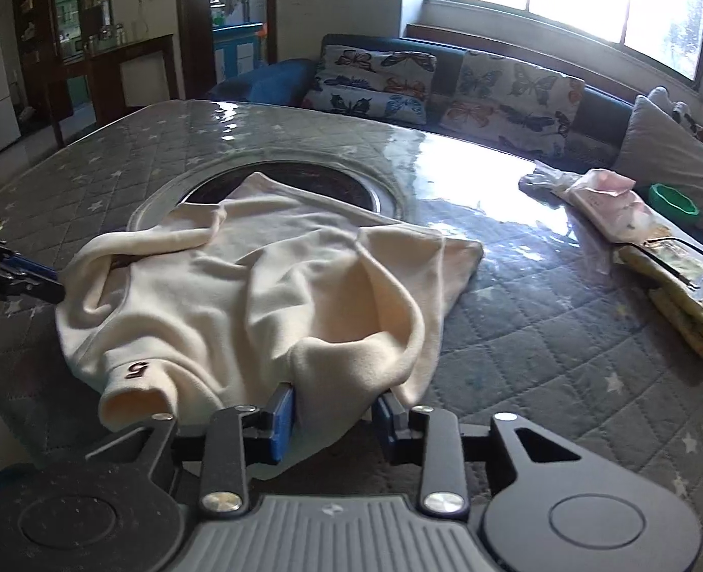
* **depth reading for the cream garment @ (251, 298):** 0.275 m.
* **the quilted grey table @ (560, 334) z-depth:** 0.290 m.
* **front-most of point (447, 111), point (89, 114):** Point (447, 111).
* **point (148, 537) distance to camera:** 0.041 m.
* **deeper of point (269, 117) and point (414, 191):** Point (269, 117).
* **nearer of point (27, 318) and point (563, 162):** Point (27, 318).
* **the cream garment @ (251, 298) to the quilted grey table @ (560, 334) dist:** 0.260 m.
